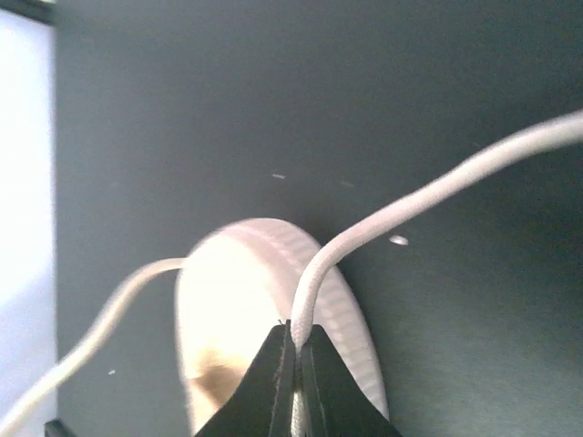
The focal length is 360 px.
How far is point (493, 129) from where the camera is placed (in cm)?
12.3

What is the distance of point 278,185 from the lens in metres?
0.20

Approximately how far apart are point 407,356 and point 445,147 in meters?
0.08

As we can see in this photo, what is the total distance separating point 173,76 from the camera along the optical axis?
287 millimetres

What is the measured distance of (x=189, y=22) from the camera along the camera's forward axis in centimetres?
27.0

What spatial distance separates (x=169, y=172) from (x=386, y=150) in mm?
195

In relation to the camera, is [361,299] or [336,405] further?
[361,299]

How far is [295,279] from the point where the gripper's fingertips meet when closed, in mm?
48

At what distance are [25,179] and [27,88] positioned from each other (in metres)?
0.17

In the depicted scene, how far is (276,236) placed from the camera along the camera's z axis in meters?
0.16

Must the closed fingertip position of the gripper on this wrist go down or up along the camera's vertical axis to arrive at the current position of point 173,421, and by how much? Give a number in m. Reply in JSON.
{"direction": "down", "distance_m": 0.128}

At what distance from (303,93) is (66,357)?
0.54 meters

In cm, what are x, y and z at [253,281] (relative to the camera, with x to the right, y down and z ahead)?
(-1.4, 2.5, 14.3)

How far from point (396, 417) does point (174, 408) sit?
0.20 m

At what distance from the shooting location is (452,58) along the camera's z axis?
0.437 ft

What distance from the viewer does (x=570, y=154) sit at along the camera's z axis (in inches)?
4.25

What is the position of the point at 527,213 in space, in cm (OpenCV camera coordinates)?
(7.9, -0.2, 11.5)

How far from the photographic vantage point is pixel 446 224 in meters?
0.13

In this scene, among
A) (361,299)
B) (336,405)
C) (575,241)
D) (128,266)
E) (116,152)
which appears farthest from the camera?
(116,152)

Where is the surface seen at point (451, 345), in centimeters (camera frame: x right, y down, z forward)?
(6.1, 4.7, 13.2)

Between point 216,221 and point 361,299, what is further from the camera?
point 216,221

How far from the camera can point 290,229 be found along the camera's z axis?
16.4 centimetres

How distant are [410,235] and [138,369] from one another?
0.976 feet

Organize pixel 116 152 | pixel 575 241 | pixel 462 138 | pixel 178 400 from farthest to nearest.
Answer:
1. pixel 116 152
2. pixel 178 400
3. pixel 462 138
4. pixel 575 241

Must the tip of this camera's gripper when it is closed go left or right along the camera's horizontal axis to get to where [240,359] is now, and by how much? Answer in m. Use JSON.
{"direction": "left", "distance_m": 0.022}

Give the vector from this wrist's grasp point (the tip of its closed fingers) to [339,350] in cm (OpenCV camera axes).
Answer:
(1.7, 1.8, 4.3)

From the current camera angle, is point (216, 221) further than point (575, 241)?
Yes
